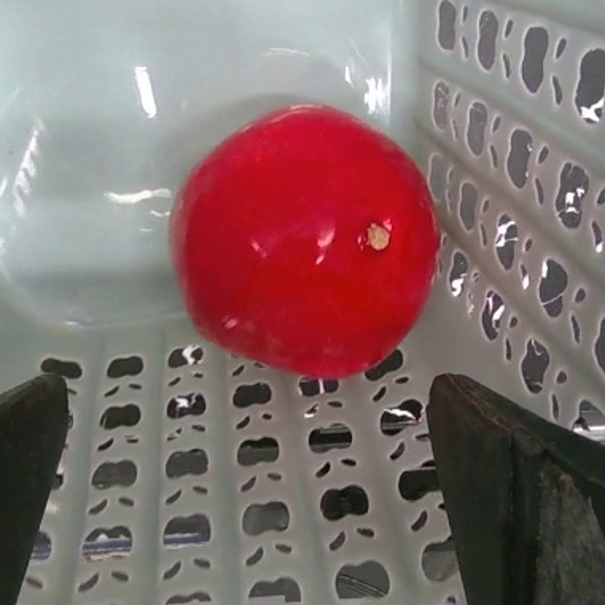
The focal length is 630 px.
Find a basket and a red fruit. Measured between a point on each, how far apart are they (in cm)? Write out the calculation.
Basket: pixel (602, 118), depth ≈ 11.5 cm
Red fruit: pixel (306, 239), depth ≈ 15.2 cm
Offset in the image plane ≈ 5.6 cm
Depth offset = 15.2 - 11.5 = 3.7 cm
Distance = √(offset in the image plane² + depth offset²) = √(5.6² + 3.7²) = 6.7 cm
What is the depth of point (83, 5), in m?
0.176
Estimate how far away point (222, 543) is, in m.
0.163
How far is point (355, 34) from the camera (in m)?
0.188
